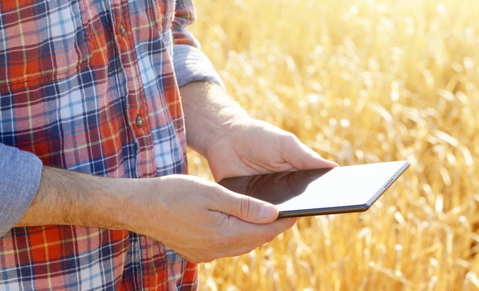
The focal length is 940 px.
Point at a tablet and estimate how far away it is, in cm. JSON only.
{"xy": [321, 188], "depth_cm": 108.6}
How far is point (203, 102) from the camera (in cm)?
116.9
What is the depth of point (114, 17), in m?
1.01
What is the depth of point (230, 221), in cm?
99.8
